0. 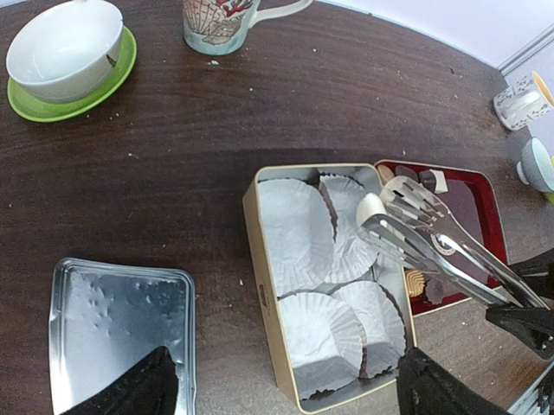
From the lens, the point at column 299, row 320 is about 23.8 cm away.
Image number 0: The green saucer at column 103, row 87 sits 22.4 cm from the camera.
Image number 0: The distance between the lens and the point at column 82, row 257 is 20.1 cm.
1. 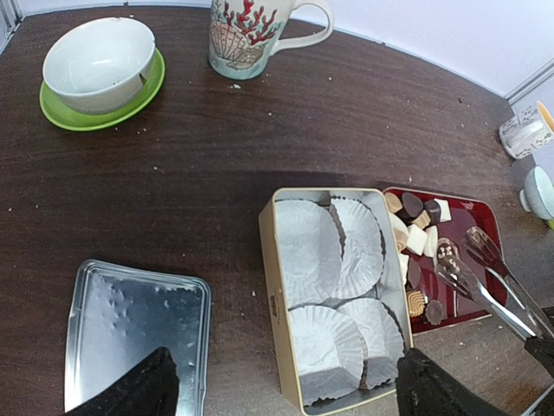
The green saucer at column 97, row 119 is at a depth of 24.4 cm.
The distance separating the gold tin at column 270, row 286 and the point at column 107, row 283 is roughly 14.5 cm.
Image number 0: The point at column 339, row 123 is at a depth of 31.9 cm.
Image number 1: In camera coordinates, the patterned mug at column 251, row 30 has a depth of 25.3 cm.
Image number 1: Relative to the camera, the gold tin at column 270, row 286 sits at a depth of 25.0 cm.
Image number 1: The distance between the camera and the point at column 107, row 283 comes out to 21.7 cm.
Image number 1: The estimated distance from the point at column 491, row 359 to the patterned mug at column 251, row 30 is 52.1 cm.
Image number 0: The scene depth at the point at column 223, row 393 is 20.8 cm.
